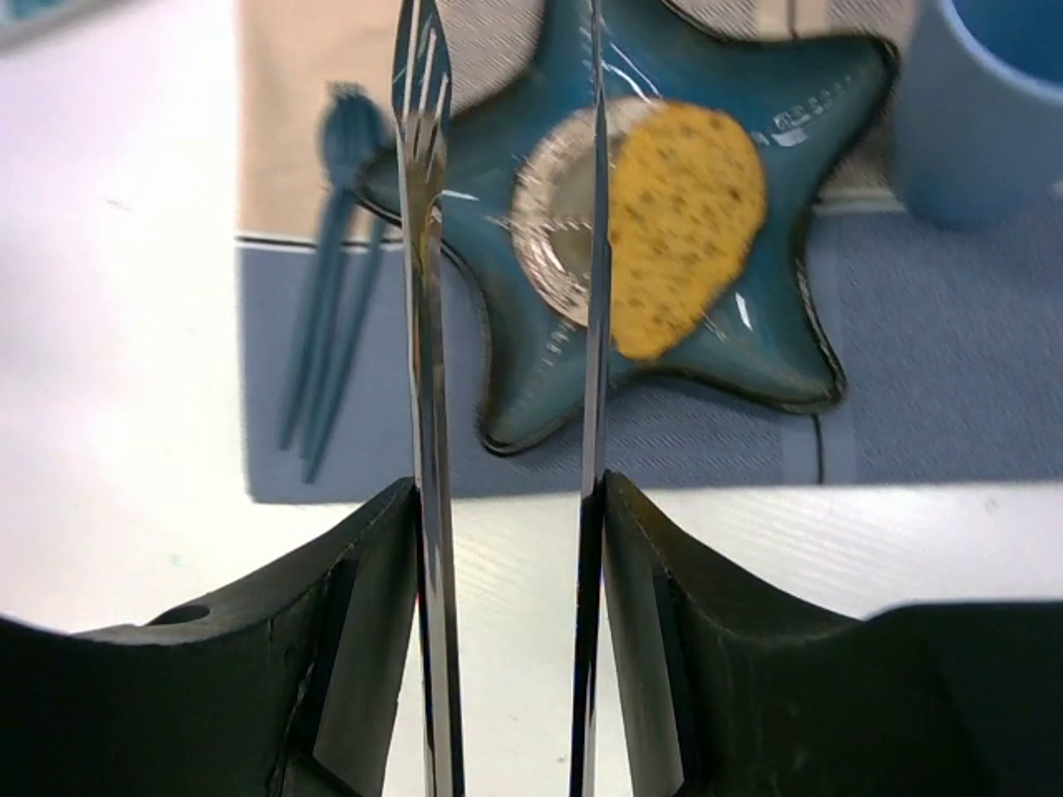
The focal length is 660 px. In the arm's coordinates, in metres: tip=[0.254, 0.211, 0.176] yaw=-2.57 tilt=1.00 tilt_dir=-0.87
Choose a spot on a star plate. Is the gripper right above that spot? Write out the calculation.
Star plate: at (505, 392)
Going straight down, the gripper lands at: (589, 484)
Error right in the picture ≈ -0.030 m
Error up in the picture ≈ 0.038 m
Picture right, in the arm's axes = (cos(yaw), sin(yaw)) = (cos(-2.57), sin(-2.57)) = (-0.841, -0.541)
Picture up, in the arm's axes = (-sin(yaw), cos(yaw)) = (0.541, -0.841)
Move = error right × picture right + error up × picture up = -0.030 × (-0.841, -0.541) + 0.038 × (0.541, -0.841) = (0.046, -0.016) m
Target = tip + move = (0.254, 0.211) + (0.046, -0.016) = (0.300, 0.195) m
Length of the move = √(0.046² + (-0.016)²) = 0.049 m
Lined up (within 0.02 m)? 0.049 ≥ 0.02, so no
